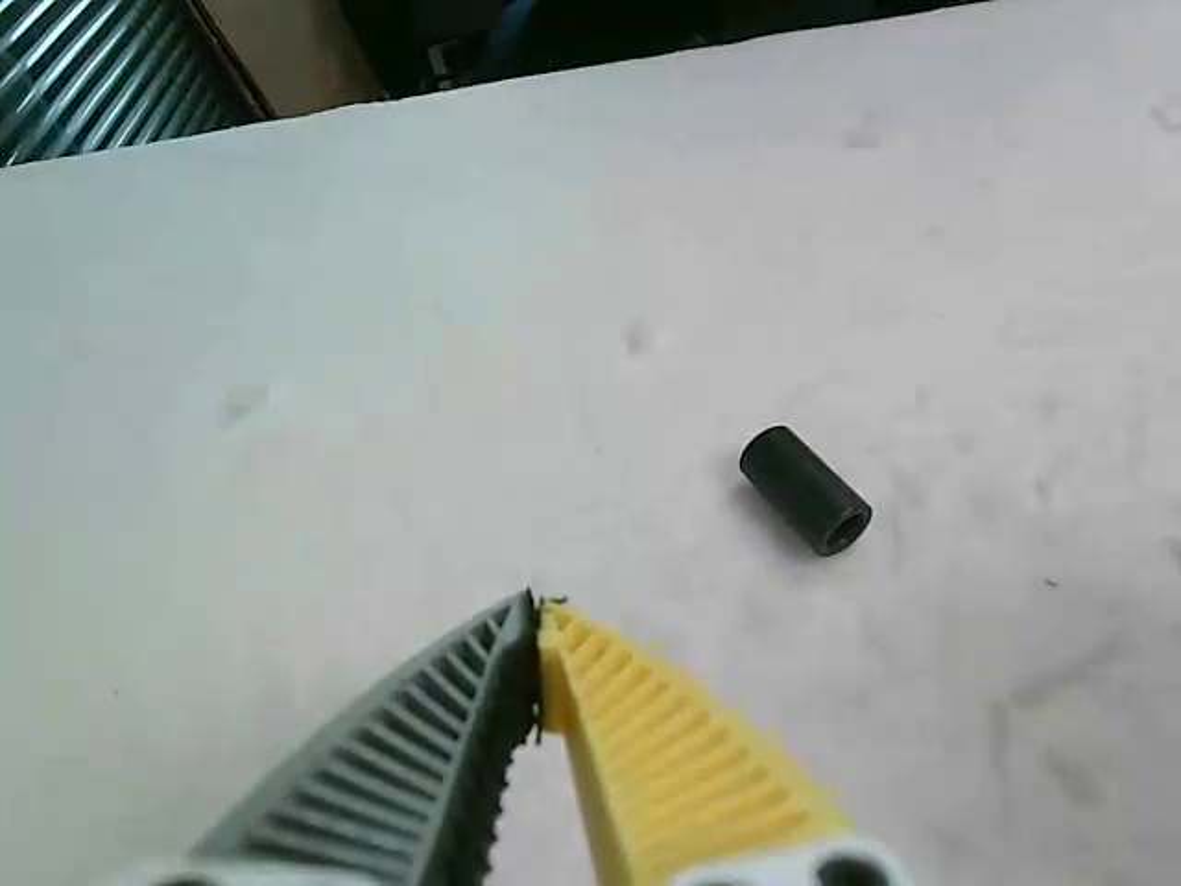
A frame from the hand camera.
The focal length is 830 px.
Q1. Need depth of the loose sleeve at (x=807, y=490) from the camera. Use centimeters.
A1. 21.3 cm

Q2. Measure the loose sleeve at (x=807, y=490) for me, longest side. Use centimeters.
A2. 3.7 cm

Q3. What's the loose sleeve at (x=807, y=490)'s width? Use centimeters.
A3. 1.8 cm

